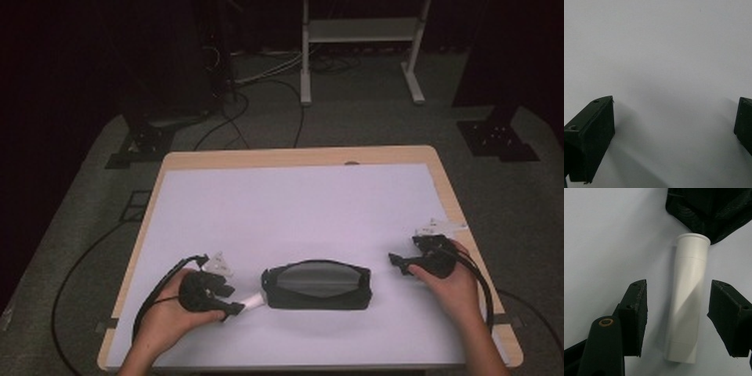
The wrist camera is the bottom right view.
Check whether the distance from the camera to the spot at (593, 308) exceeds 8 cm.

Yes.

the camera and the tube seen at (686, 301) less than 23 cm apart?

Yes.

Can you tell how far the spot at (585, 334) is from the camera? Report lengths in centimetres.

I'd estimate 13.0 cm.

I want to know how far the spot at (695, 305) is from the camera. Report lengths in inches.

I'd estimate 4.6 in.

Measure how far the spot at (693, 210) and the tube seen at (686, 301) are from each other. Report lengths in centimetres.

They're about 7.1 cm apart.

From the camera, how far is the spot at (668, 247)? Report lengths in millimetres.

It's about 149 mm away.

